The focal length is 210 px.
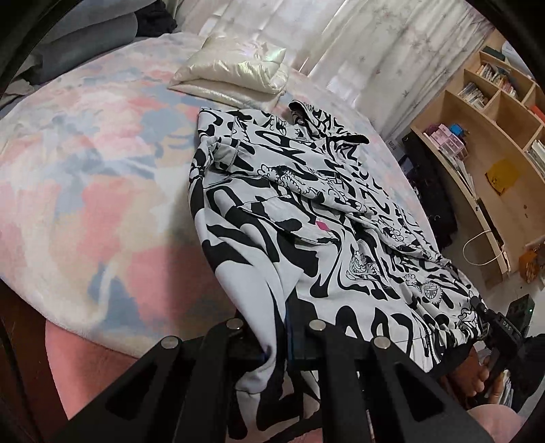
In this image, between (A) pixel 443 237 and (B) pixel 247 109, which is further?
(A) pixel 443 237

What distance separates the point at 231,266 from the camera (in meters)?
0.105

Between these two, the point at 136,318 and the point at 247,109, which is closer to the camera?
the point at 136,318

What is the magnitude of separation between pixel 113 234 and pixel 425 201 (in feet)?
4.539

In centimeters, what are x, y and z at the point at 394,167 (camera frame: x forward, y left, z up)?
(84.6, -58.8, 30.3)

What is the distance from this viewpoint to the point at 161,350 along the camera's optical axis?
61 mm

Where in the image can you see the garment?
(307, 211)

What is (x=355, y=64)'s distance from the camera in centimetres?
101.0

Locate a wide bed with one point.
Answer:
[85,177]

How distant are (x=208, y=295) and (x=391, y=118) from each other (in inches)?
61.97

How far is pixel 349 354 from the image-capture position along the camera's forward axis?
0.059 m

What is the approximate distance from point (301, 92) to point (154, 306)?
95.8 cm

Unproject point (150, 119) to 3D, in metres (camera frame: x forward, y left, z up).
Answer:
(0.289, 0.215, 0.198)

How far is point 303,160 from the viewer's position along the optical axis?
39.8 cm

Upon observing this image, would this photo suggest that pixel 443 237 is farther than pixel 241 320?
Yes

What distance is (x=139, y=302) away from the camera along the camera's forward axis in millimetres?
146

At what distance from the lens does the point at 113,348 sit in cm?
11.4

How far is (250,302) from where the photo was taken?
9.1cm

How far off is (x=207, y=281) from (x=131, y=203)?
0.123m
